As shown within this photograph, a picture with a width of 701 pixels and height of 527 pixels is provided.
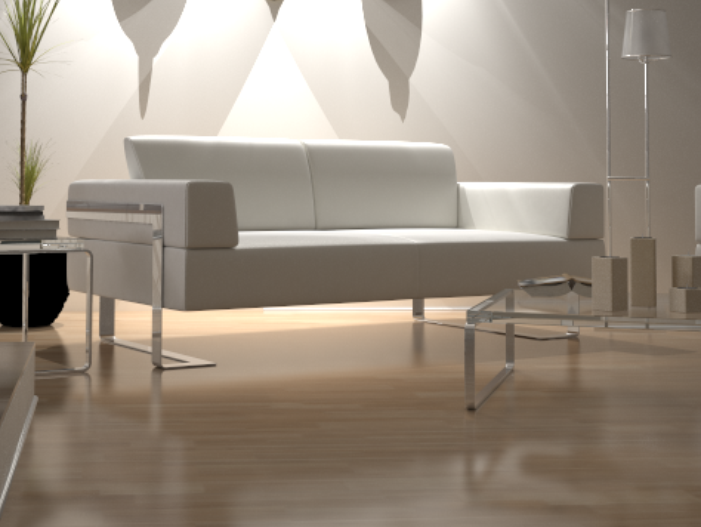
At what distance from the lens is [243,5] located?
5.74 meters

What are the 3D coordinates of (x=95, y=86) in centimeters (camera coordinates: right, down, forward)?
(-113, -78, 564)

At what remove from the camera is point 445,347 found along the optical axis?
466 cm

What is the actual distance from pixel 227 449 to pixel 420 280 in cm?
166

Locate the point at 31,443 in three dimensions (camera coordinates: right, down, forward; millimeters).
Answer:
(-702, 392, 2871)

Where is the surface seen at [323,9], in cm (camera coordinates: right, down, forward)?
(-12, -115, 581)

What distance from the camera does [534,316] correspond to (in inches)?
133

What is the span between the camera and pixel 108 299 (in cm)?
471

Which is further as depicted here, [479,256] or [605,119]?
[605,119]

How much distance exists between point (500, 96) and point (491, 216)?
3.48 ft

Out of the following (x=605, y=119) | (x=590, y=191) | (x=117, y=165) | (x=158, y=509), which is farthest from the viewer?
(x=605, y=119)

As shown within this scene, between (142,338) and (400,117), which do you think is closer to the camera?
(142,338)

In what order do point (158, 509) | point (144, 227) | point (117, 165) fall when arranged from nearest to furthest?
point (158, 509), point (144, 227), point (117, 165)

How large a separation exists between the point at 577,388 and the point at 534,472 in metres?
1.13

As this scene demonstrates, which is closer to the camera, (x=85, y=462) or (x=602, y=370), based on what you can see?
(x=85, y=462)

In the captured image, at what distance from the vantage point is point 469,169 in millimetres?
5983

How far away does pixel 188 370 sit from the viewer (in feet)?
13.1

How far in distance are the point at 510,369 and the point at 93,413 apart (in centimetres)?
140

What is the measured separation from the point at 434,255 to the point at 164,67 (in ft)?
6.18

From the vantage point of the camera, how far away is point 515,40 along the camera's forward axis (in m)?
5.99

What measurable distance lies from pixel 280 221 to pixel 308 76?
125 centimetres

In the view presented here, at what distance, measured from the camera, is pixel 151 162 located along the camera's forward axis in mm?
4502

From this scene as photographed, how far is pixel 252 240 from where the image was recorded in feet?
13.5
